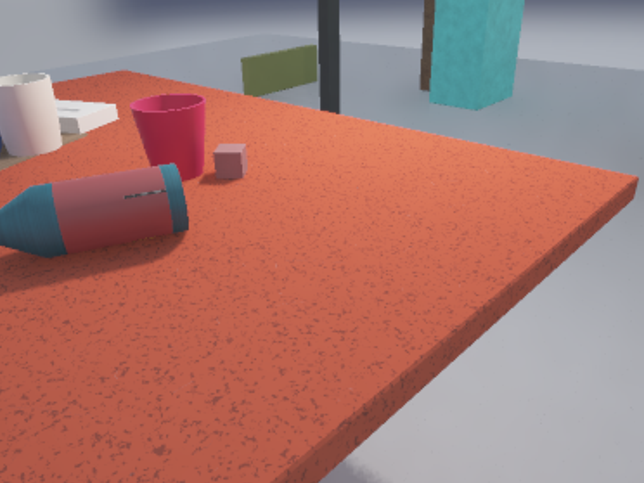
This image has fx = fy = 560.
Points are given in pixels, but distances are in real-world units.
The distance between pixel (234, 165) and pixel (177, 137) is 7 cm.
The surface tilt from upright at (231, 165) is 0°.
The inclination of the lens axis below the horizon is 27°.
